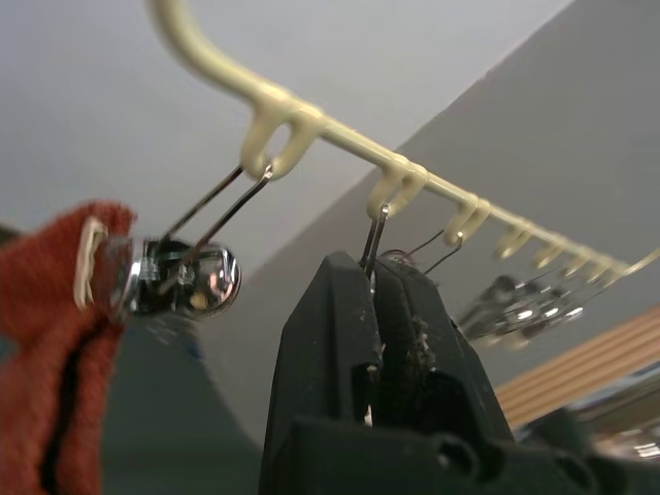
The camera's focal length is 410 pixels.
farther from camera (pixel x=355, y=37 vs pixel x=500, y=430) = pixel x=355, y=37
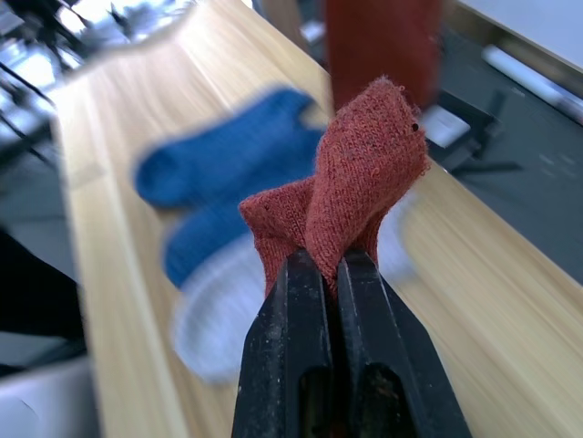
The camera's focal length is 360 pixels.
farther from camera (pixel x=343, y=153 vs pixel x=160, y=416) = pixel x=160, y=416
